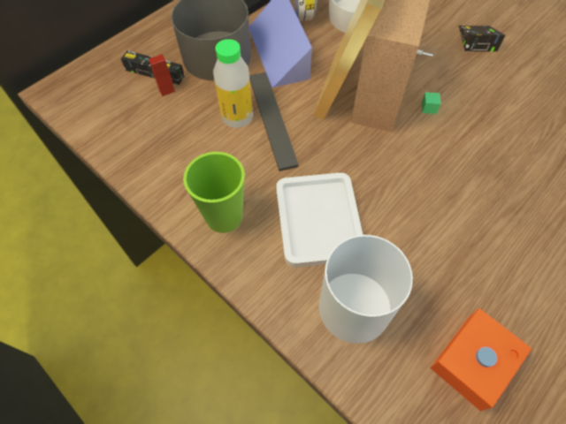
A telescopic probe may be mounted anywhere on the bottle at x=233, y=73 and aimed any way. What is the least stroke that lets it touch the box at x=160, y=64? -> Approximately 8.7 cm.
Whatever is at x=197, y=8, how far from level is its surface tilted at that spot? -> Approximately 89 degrees.
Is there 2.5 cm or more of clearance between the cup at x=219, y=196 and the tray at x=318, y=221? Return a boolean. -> True
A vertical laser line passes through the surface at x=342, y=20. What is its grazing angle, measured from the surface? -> Approximately 4 degrees.
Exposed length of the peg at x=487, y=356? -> Approximately 0.7 cm.
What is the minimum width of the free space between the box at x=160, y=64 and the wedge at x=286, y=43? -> Approximately 14.7 cm.
